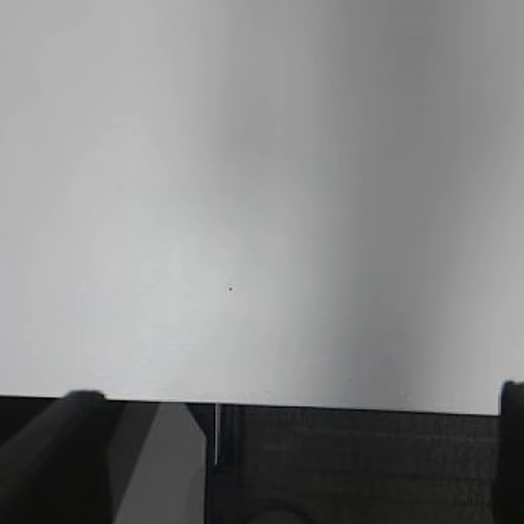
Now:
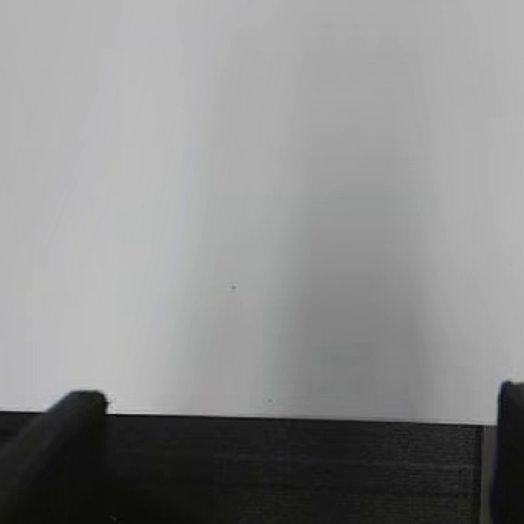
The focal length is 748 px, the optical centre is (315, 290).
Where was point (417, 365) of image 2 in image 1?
[421, 360]
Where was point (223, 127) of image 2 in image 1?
[225, 109]
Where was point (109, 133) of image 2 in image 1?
[100, 117]
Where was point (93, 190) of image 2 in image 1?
[89, 181]
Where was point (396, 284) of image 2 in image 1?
[405, 281]
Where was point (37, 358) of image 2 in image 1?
[50, 350]
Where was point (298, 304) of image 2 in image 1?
[304, 301]
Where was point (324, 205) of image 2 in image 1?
[333, 197]
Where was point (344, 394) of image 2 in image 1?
[347, 386]
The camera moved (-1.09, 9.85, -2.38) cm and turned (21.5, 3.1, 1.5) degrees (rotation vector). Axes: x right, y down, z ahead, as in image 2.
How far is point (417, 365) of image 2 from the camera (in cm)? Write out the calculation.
Match in image 1: (421, 360)
Lens distortion: small
With the camera's turn undone = (421, 360) rotated by (-21.5, -3.1, -1.5) degrees = (395, 664)
Parallax in y = 664 - 365 = 299 px
Pixels from centre = 664 - 290 = 374 px
Depth = (focal length * move down - pixels from centre * move ahead) / parallax = (748 * 9.85 - 374 * (-2.38)) / 299 = (7367.8 - (-890.12)) / 299 = 8257.92 / 299 = 27.6 cm
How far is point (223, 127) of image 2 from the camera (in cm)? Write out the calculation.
Match in image 1: (225, 109)
Lens distortion: small
With the camera's turn undone = (225, 109) rotated by (-21.5, -3.1, -1.5) degrees = (184, 396)
Parallax in y = 396 - 127 = 269 px
Pixels from centre = 396 - 290 = 106 px
Depth = (focal length * move down - pixels from centre * move ahead) / parallax = (748 * 9.85 - 106 * (-2.38)) / 269 = (7367.8 - (-252.28)) / 269 = 7620.08 / 269 = 28.3 cm
